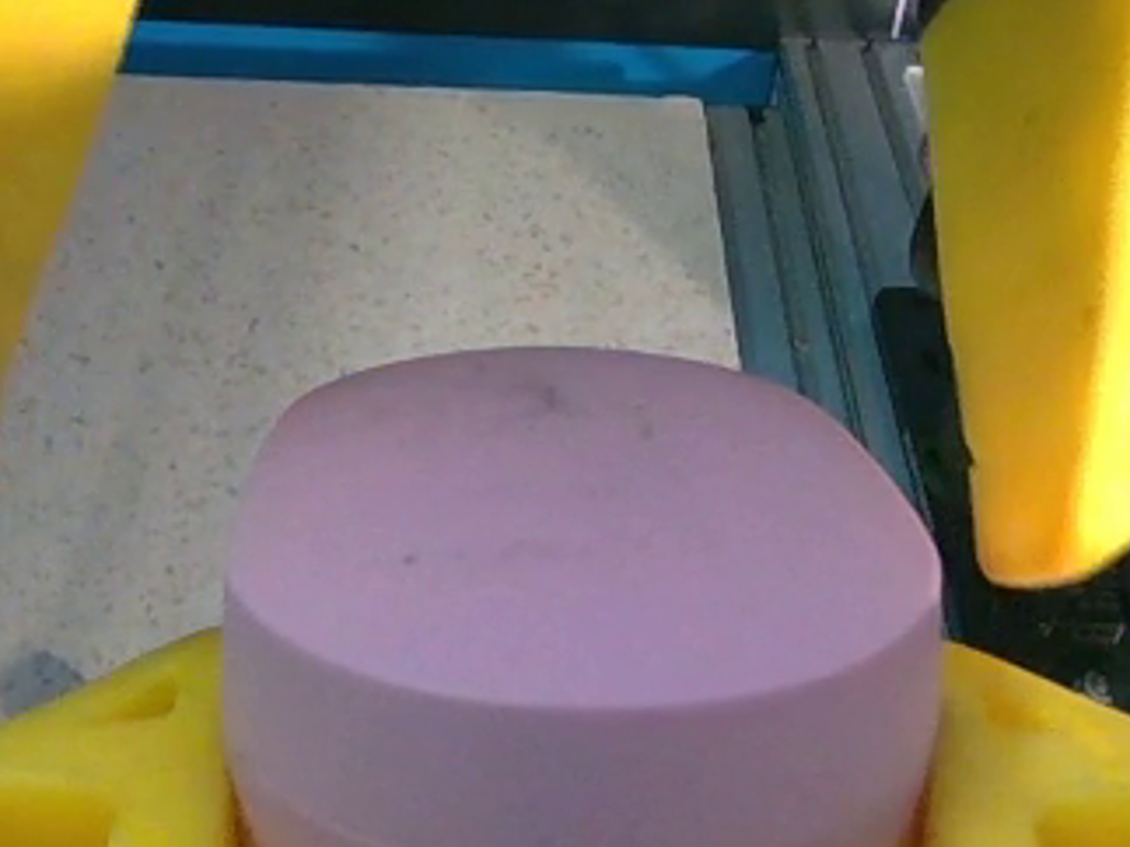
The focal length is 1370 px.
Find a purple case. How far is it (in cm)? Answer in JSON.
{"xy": [578, 687], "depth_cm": 5.8}
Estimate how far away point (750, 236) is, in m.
0.607
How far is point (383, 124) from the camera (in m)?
0.643
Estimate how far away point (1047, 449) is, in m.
0.091
